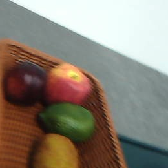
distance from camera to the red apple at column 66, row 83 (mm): 427
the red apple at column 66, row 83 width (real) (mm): 71
